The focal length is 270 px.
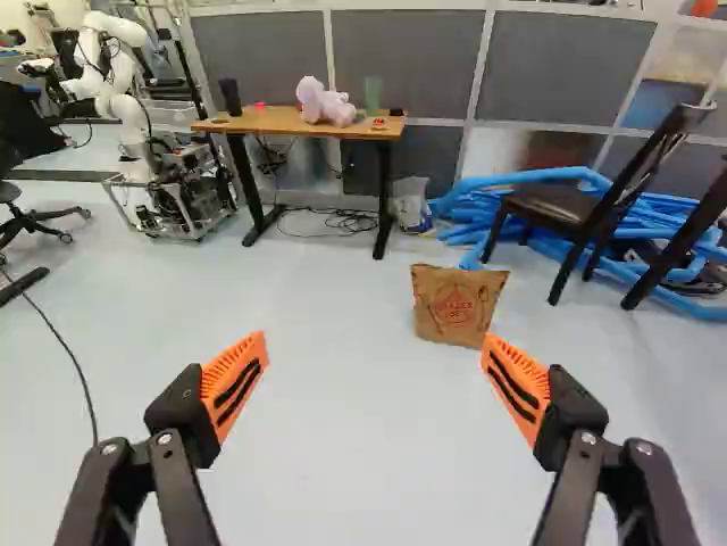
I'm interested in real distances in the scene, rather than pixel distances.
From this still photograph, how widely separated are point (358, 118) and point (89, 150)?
402.6 cm

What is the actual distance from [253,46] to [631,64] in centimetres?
211.5

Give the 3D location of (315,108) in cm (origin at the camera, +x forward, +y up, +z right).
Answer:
(130.5, 84.2, -28.2)

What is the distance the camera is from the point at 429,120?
1675 mm

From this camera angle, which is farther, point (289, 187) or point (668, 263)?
point (289, 187)

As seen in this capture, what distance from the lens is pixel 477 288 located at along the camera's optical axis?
3.680 feet

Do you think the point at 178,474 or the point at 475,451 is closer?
the point at 178,474

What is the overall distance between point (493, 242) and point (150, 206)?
2.290 meters

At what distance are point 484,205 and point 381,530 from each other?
175.8 cm

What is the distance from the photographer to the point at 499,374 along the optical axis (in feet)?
0.512

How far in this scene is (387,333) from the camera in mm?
1274

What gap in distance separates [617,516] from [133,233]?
2637 millimetres

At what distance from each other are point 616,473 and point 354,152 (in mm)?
2055

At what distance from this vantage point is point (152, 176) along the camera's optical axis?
1.582 m

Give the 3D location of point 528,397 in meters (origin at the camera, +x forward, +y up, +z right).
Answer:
(0.127, -0.054, 0.073)

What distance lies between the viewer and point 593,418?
11.3 centimetres

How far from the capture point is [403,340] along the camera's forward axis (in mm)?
1243

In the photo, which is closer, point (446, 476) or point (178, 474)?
point (178, 474)

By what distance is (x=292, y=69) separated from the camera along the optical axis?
64.33 inches

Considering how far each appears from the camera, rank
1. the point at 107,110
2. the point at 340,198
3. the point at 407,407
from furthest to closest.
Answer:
1. the point at 340,198
2. the point at 107,110
3. the point at 407,407

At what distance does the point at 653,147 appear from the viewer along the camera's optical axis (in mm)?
899

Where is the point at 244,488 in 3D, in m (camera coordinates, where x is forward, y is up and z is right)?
(0.833, -0.639, -0.400)

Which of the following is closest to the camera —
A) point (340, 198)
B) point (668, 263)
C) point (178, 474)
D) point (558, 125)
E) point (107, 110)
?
point (178, 474)
